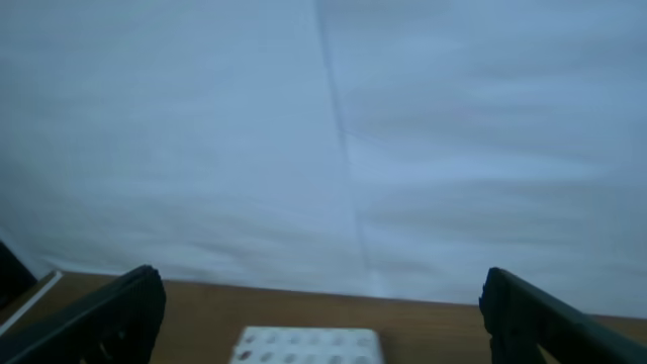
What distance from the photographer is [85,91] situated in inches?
19.21

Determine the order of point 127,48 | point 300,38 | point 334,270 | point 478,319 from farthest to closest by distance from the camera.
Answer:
point 334,270
point 478,319
point 127,48
point 300,38

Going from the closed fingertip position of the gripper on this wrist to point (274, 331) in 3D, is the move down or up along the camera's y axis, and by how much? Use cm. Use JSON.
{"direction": "down", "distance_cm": 15.9}

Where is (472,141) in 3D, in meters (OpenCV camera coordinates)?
(0.167, -0.049, 0.367)

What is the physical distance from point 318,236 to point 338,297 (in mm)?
130

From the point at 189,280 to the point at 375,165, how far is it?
0.491 metres

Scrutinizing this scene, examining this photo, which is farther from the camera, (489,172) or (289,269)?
(289,269)

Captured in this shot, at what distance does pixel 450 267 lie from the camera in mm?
469

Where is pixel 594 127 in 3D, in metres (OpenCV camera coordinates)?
(0.270, -0.057, 0.325)

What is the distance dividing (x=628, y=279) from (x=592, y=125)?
0.220 metres

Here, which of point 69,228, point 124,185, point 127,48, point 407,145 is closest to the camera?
point 407,145

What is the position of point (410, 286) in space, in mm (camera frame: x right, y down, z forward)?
(137, 156, 510)

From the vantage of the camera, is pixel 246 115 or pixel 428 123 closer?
pixel 428 123

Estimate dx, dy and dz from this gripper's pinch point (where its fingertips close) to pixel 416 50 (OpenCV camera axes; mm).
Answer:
(95, -168, 235)

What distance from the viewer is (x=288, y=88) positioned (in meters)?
0.397

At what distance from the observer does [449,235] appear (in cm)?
44.2

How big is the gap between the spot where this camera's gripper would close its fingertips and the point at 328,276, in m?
0.471

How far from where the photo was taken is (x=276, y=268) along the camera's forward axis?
583 millimetres

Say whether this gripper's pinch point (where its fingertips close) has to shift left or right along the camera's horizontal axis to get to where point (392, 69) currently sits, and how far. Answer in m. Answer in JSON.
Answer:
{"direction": "right", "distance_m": 0.075}

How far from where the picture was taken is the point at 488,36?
30.9cm

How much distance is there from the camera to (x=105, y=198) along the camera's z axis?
61.6 centimetres

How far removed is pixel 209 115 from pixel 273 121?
0.309 feet

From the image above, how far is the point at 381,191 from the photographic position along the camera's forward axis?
43.7cm

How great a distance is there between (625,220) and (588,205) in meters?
0.042

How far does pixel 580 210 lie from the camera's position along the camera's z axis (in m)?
0.375

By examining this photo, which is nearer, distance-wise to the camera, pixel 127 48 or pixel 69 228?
pixel 127 48

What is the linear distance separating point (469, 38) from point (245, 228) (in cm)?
41.6
